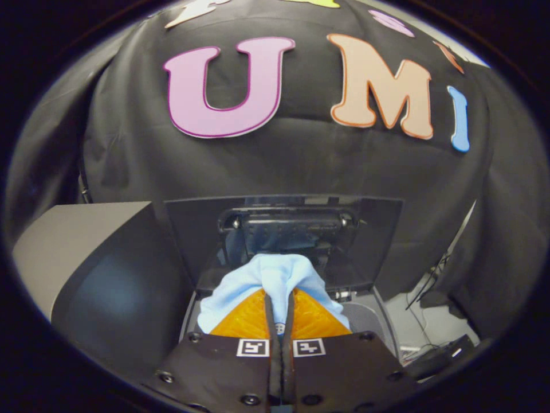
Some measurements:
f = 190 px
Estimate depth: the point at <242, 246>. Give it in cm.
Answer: 26.7 cm
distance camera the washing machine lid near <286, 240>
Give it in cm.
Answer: 25.8 cm
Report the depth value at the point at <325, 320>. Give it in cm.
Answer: 8.0 cm
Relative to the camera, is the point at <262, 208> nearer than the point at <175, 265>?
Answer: yes
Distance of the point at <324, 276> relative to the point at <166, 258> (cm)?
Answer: 28.2 cm
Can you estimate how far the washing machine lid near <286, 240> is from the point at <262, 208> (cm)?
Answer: 6.3 cm
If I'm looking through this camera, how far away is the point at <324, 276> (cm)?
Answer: 29.5 cm
